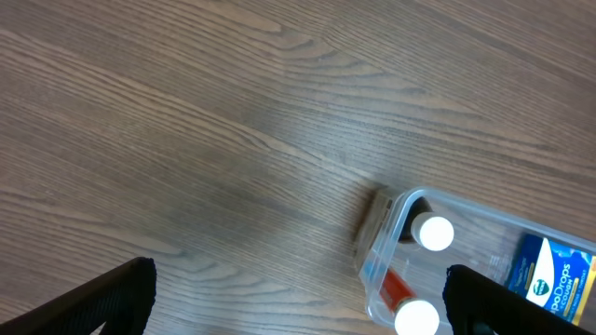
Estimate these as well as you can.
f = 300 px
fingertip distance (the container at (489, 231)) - 0.376 m
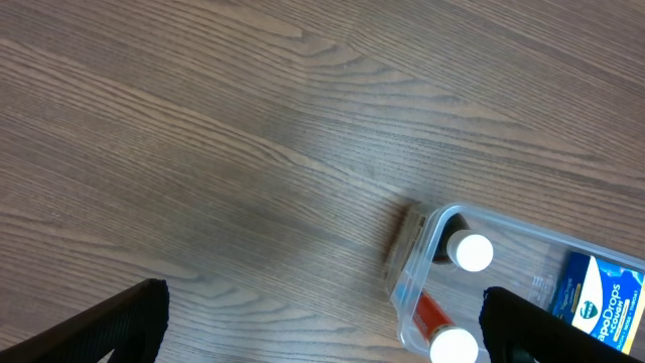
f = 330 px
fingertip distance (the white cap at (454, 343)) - 0.182 m
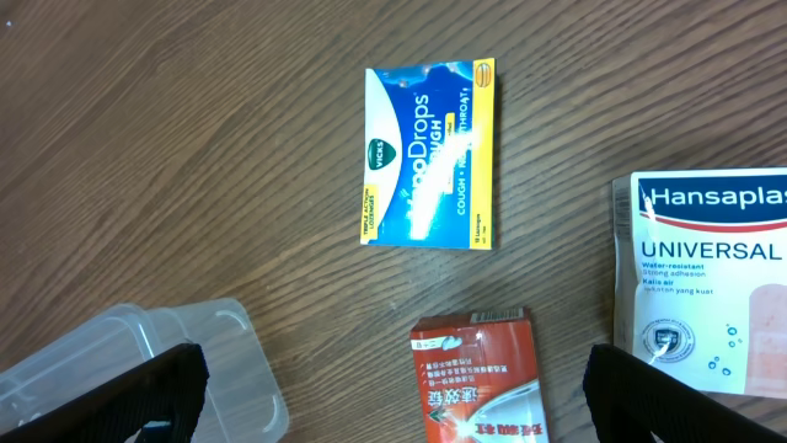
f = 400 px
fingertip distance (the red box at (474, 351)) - 0.146 m
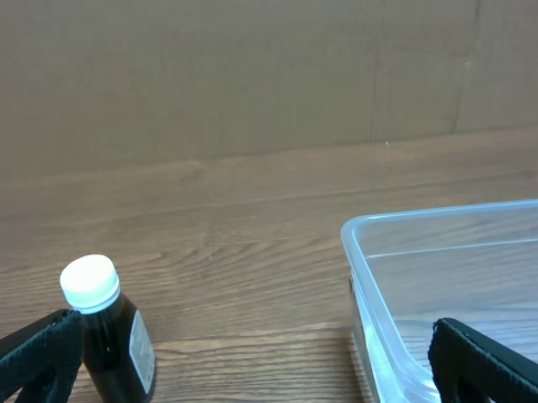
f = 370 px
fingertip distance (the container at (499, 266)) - 0.271 m
